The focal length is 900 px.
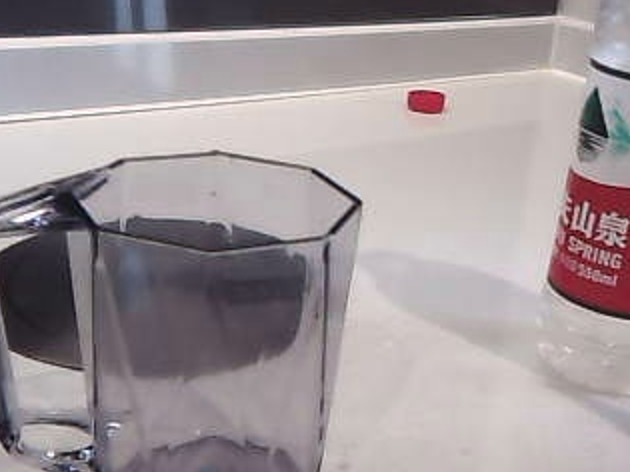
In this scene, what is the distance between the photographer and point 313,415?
0.864 ft

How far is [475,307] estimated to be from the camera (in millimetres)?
442

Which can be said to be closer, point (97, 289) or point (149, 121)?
point (97, 289)

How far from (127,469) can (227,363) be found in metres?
0.049

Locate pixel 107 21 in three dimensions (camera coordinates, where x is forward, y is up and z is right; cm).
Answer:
(73.1, 16.6, -16.1)

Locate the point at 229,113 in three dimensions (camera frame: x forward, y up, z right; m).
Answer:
(0.757, 0.100, -0.070)

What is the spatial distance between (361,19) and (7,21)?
0.329 metres

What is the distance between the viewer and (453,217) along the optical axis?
561 millimetres

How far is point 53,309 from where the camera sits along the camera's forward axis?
1.328ft

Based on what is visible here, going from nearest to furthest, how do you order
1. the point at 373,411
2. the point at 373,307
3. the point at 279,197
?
the point at 279,197 → the point at 373,411 → the point at 373,307

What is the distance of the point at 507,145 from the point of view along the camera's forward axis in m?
0.727

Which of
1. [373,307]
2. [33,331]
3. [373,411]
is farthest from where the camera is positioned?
[373,307]

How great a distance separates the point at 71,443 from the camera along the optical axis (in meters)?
0.286

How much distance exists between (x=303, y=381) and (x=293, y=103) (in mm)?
572

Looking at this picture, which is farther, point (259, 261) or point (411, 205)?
point (411, 205)

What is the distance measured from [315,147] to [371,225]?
158 millimetres

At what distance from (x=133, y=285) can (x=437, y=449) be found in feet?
0.478

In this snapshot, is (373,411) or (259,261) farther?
(373,411)

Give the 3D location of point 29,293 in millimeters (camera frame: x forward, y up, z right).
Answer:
(418, -26, -130)

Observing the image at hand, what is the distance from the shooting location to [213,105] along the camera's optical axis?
77.3cm

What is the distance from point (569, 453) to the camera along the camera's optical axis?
0.327m

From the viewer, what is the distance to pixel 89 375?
25.6 centimetres
